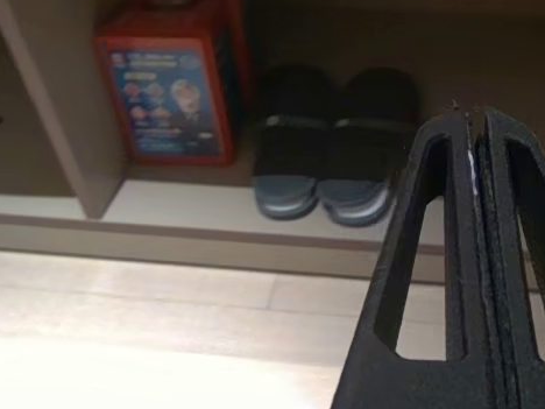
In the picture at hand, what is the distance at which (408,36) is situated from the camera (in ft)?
3.746

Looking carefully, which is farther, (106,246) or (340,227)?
(106,246)

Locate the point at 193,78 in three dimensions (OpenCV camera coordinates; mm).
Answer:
(-88, -150, 916)

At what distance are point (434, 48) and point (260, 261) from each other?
0.429 metres

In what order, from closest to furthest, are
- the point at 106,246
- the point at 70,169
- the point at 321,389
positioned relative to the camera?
the point at 321,389, the point at 70,169, the point at 106,246

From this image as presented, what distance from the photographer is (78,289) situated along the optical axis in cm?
99.6

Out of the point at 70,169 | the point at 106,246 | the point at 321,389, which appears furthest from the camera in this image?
the point at 106,246

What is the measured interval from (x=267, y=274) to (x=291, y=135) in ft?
0.581

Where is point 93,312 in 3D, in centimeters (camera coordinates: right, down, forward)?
(-20.7, 12.7, 96.7)

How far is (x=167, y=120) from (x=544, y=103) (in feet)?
1.645

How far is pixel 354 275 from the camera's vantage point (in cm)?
92.9

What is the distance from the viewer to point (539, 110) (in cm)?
99.0

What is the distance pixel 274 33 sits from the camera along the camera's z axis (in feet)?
3.908

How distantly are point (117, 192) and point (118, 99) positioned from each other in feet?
0.394

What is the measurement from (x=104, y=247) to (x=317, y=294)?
0.912ft

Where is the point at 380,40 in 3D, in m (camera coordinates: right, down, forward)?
(0.167, -0.254, 1.147)

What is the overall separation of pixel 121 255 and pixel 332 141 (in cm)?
30.4

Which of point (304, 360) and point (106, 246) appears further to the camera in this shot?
point (106, 246)

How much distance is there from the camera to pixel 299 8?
1.226 meters

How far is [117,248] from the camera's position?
39.61 inches

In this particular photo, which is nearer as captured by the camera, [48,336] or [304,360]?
[304,360]

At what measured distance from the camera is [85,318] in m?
0.964

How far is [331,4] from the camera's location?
47.61 inches
